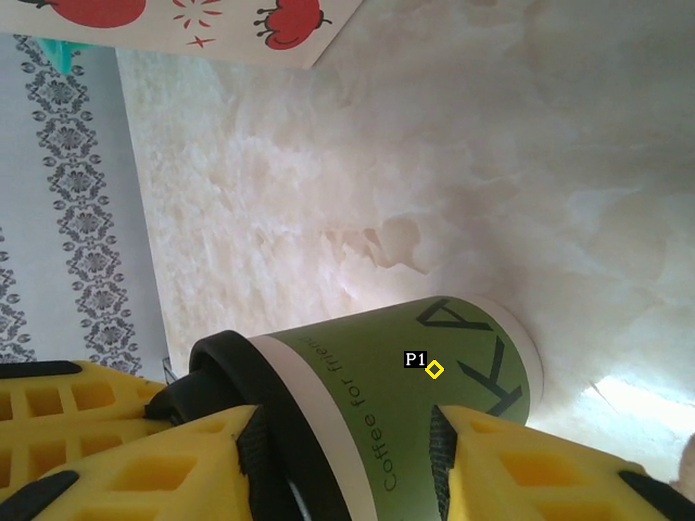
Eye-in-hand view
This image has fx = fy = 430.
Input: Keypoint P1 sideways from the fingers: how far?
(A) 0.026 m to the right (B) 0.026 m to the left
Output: A
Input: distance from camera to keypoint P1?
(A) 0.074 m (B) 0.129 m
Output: B
